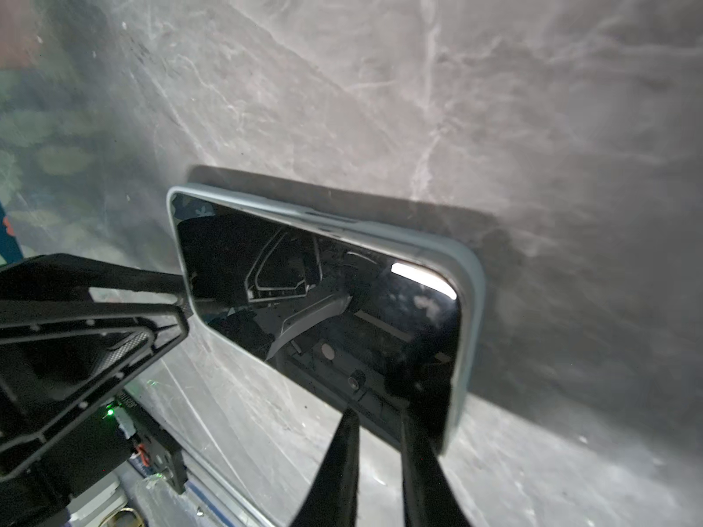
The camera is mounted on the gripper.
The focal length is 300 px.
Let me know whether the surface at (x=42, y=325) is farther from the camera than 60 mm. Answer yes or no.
yes
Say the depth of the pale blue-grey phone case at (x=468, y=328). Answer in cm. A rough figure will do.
around 8 cm
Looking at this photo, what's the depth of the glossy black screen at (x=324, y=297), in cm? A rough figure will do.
around 11 cm
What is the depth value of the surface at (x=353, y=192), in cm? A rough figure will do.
around 10 cm
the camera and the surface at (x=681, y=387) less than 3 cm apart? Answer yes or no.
no
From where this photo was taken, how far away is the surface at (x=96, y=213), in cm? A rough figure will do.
around 24 cm
